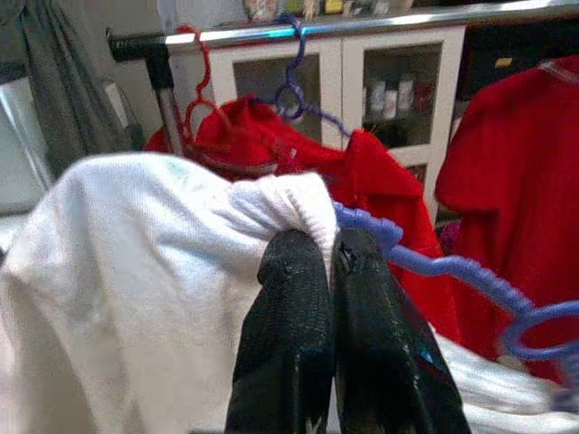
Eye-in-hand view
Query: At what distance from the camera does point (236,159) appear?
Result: 45 cm
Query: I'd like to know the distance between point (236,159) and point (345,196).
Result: 14 cm
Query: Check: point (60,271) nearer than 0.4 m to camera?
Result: Yep
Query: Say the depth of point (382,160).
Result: 39 cm
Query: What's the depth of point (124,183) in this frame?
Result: 13 cm
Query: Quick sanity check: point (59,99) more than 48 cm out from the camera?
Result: Yep
